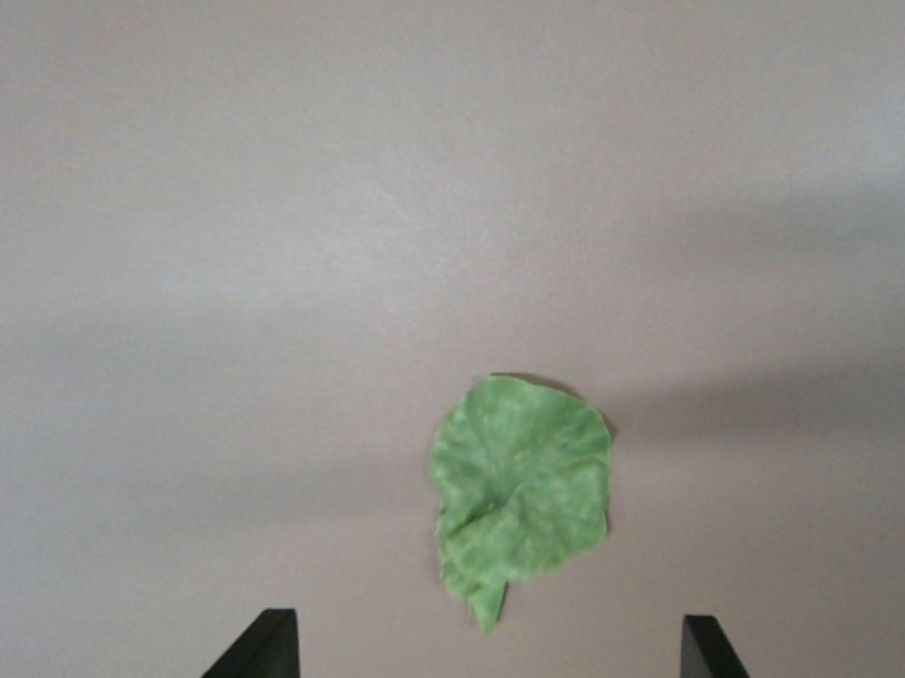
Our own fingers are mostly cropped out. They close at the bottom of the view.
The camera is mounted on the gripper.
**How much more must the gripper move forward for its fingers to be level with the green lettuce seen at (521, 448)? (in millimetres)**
Roughly 191mm ahead of the tips.

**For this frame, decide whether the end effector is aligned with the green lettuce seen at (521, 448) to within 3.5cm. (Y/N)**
Y

